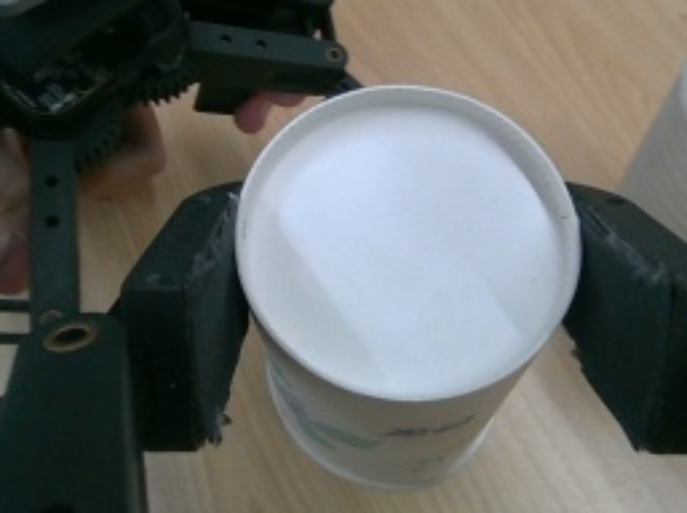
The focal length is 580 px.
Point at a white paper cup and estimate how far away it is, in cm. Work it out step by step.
Position in the image: (407, 225)
Endpoints: (246, 182), (528, 366)
Span in pixels = sqrt((528 - 246)^2 + (366 - 182)^2) = 337 px
Physical span: about 4.9 cm
Depth = focal length * physical span / span in pixels = 580 * 4.9 / 337 = 8.4 cm
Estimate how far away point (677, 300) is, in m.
0.068
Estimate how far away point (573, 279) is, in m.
0.083
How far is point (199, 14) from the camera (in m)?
0.185
